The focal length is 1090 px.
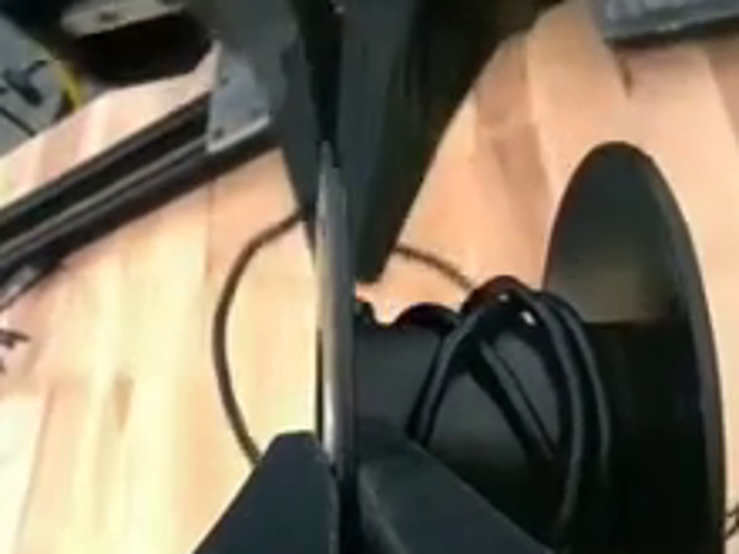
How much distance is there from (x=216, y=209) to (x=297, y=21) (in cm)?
48.7

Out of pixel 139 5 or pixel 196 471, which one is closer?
pixel 139 5

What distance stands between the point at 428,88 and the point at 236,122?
50.6cm

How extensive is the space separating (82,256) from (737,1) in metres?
0.46

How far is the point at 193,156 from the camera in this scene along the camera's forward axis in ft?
2.44

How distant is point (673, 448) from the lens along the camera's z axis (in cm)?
12.2

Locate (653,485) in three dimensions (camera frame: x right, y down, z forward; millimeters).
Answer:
(31, 23, 124)

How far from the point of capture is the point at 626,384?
5.13 inches

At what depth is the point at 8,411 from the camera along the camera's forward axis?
28.08 inches

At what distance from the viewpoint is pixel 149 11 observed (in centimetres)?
27.8

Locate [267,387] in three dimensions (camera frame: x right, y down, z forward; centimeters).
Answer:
(-5.7, 6.1, 59.2)

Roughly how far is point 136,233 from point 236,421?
222 millimetres

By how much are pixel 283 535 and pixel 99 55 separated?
0.24 m

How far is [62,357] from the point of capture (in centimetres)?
71.9

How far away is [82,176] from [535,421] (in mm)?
730

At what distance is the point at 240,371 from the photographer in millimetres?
612

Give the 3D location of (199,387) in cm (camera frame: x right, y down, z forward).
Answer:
(-9.9, 6.4, 62.2)

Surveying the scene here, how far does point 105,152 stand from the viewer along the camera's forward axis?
81.2 centimetres

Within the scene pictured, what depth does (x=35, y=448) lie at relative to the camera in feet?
2.20
